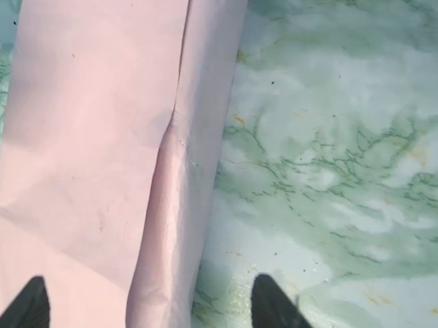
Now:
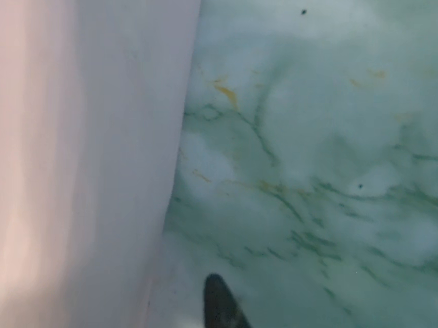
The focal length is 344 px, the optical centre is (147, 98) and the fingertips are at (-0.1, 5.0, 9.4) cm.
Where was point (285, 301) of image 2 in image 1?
[272, 214]
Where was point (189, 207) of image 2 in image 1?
[225, 176]
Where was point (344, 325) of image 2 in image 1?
[297, 221]
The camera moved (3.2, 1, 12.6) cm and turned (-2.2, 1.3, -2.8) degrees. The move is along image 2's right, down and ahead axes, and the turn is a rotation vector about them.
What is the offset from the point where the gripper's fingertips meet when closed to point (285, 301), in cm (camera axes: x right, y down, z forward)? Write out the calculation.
In image 1: (272, 214)
Lens distortion: small
With the camera's turn undone = (272, 214) rotated by (2.2, -1.3, 2.8) degrees = (256, 204)
Shift in y = 204 − 301 = -97 px
Pixels from centre = 204 − 98 = 106 px
Depth = (focal length × move down − pixels from centre × move ahead) ÷ shift = (344 × 1 − 106 × 12.6) ÷ (-97) = (344 − 1335.6) ÷ (-97) = -991.6 ÷ (-97) = 10.2 cm
Right of the camera ≈ 4.1 cm
Down from the camera ≈ 5.6 cm
Offset = (right, down, depth) − fingertips = (4.1, 5.6, 10.2) − (-0.1, 5.0, 9.4) = (4.2, 0.6, 0.8) cm
Between the fingers? maybe
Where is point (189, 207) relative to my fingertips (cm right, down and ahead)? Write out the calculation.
In image 1: (225, 176)
Lens distortion: small
With the camera's turn undone = (225, 176) rotated by (2.2, -1.3, 2.8) degrees = (213, 165)
Shift in y = 165 − 207 = -42 px
Pixels from centre = 165 − 98 = 67 px
Depth = (focal length × move down − pixels from centre × move ahead) ÷ shift = (344 × 1 − 67 × 12.6) ÷ (-42) = (344 − 844.2) ÷ (-42) = -500.2 ÷ (-42) = 11.9 cm
Right of the camera ≈ 1.4 cm
Down from the camera ≈ 3.6 cm
Offset = (right, down, depth) − fingertips = (1.4, 3.6, 11.9) − (-0.1, 5.0, 9.4) = (1.5, -1.4, 2.5) cm
Between the fingers? no
